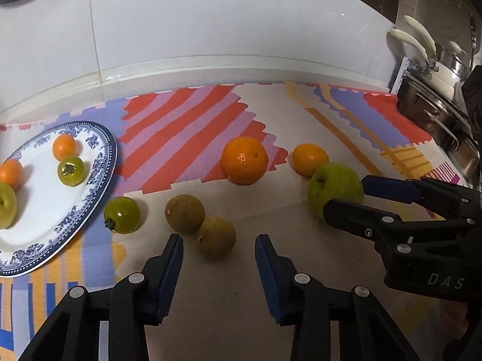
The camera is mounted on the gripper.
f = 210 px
Grasp planning: width of the small orange at (244, 159)?
Answer: around 4.0 cm
What's the spatial distance between the green apple at (335, 180) and the small orange at (244, 159)?
Answer: around 7.3 cm
